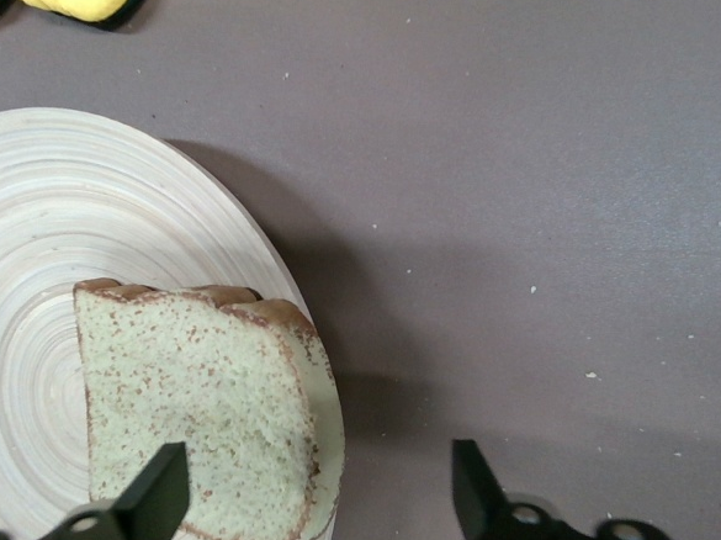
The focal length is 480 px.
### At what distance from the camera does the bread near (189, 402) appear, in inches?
7.5in.

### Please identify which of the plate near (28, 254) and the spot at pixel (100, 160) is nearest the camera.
The spot at pixel (100, 160).

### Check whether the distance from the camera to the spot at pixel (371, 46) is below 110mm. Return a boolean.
False

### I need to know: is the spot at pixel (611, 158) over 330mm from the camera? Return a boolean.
False

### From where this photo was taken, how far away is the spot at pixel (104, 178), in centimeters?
21.7cm.

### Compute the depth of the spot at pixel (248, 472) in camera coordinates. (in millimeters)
181mm.

